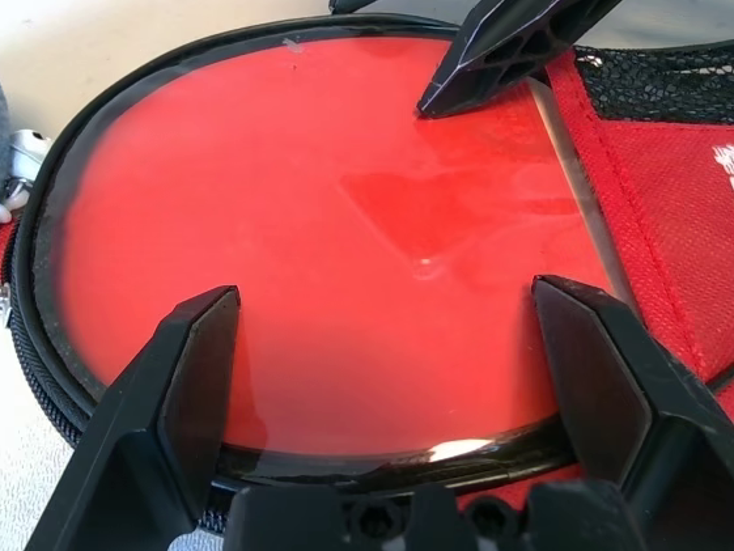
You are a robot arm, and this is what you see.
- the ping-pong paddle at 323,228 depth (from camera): 14.7 centimetres
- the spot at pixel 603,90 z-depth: 16.9 centimetres
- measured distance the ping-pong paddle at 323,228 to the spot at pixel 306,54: 8.3 centimetres
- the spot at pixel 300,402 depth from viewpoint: 11.9 centimetres
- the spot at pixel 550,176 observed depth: 15.6 centimetres
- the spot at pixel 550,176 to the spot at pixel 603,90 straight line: 3.9 centimetres
